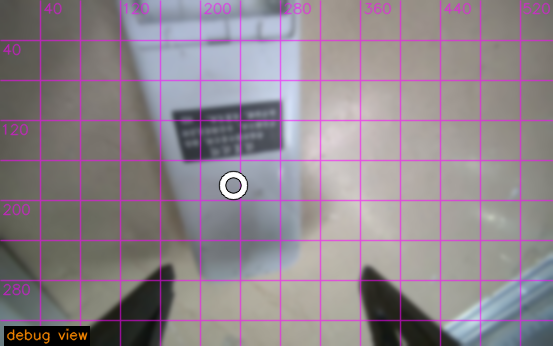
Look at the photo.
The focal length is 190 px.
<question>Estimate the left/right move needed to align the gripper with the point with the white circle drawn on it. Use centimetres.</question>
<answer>From here, 1.2 cm left.</answer>
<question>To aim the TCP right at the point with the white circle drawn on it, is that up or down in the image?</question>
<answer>Up.</answer>
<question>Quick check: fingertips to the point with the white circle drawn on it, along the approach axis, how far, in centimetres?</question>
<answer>0.5 cm ahead.</answer>
